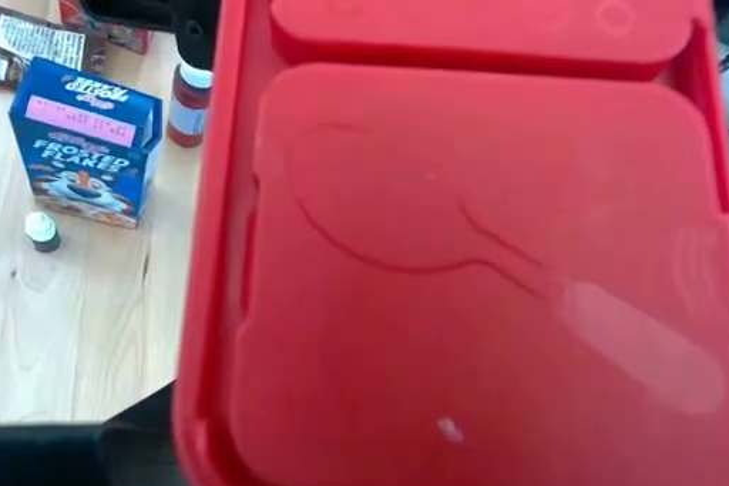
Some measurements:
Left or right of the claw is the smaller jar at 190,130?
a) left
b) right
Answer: a
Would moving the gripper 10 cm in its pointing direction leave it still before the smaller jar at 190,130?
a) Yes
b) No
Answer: a
